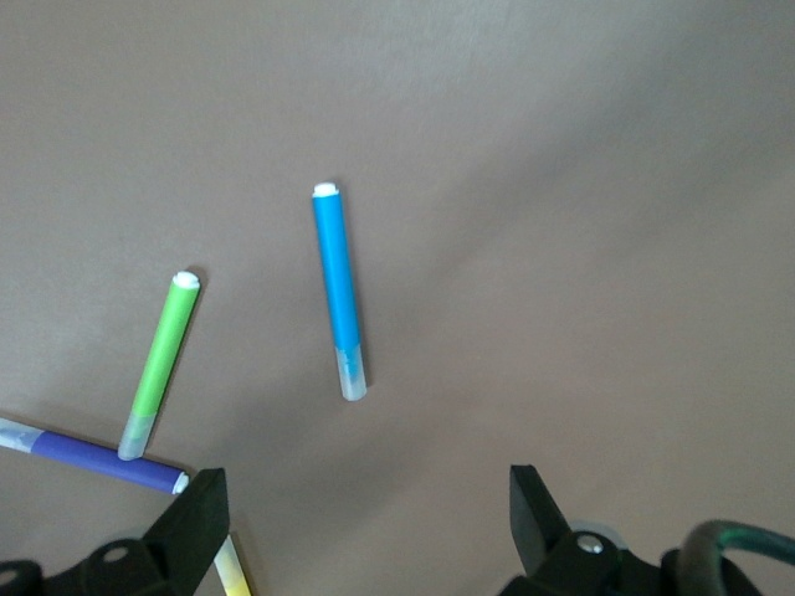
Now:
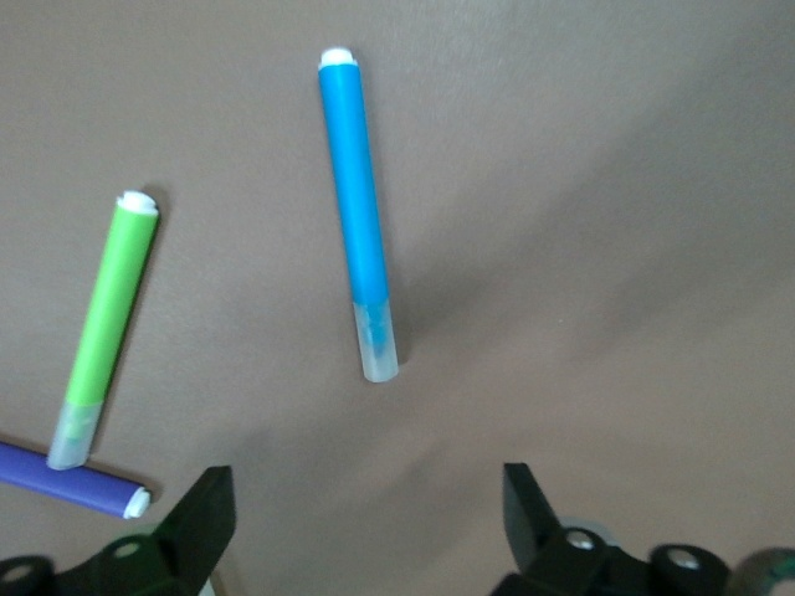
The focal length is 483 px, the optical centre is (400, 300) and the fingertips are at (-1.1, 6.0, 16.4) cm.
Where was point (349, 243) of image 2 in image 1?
[333, 309]
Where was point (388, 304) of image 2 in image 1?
[359, 348]
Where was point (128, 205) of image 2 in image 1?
[180, 282]
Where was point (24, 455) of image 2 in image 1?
[101, 450]
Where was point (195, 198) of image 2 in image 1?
[224, 275]
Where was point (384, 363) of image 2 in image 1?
[356, 387]
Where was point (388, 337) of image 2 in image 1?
[359, 370]
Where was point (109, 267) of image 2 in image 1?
[167, 323]
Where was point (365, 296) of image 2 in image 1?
[343, 344]
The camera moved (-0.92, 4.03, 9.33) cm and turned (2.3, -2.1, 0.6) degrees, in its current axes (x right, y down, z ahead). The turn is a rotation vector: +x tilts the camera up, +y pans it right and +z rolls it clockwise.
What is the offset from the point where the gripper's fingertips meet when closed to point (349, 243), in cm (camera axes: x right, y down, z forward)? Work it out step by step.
Same point in image 1: (333, 309)
Lens distortion: small
Without the rotation = (333, 309) rotated by (-2.3, 2.1, -0.6) degrees = (351, 329)
Disparity in y = 329 - 243 = 86 px
Pixels from centre = 329 - 300 = 29 px
Depth = (focal length · move down - pixels from centre · move ahead) / disparity = (483 · 4.03 - 29 · 9.33) / 86 = (1946.49 - 270.57) / 86 = 1675.92 / 86 = 19.5 cm
Right of the camera = (x - centre x) · depth / focal length = (349 - 400) · 19.5 / 483 = -2.1 cm
Down from the camera = (y - centre y) · depth / focal length = (243 - 300) · 19.5 / 483 = -2.3 cm
Offset = (right, down, depth) - fingertips = (-2.1, -2.3, 19.5) - (-1.1, 6.0, 16.4) = (-1.0, -8.3, 3.1) cm
Between the fingers? no
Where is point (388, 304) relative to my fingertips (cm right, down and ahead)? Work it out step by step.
Same point in image 1: (359, 348)
Lens distortion: small
Without the rotation = (359, 348) rotated by (-2.3, 2.1, -0.6) degrees = (377, 368)
Disparity in y = 368 - 304 = 64 px
Pixels from centre = 368 - 300 = 68 px
Depth = (focal length · move down - pixels from centre · move ahead) / disparity = (483 · 4.03 - 68 · 9.33) / 64 = (1946.49 - 634.44) / 64 = 1312.05 / 64 = 20.5 cm
Right of the camera = (x - centre x) · depth / focal length = (388 - 400) · 20.5 / 483 = -0.5 cm
Down from the camera = (y - centre y) · depth / focal length = (304 - 300) · 20.5 / 483 = 0.2 cm
Offset = (right, down, depth) - fingertips = (-0.5, 0.2, 20.5) - (-1.1, 6.0, 16.4) = (0.6, -5.8, 4.1) cm
Between the fingers? no
